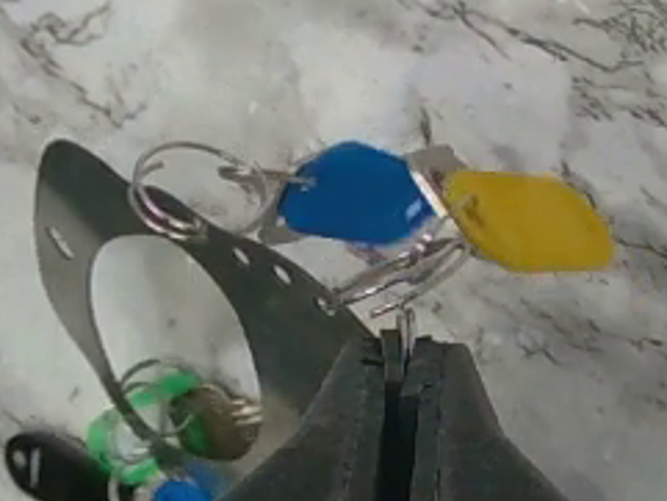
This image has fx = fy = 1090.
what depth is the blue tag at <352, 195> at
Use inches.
10.9 in
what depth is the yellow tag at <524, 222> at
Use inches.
10.3 in
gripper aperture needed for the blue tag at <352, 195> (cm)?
2.5 cm
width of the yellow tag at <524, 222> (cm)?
2.3 cm
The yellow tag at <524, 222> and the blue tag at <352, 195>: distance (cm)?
4.7 cm
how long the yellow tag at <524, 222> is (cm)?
3.5 cm
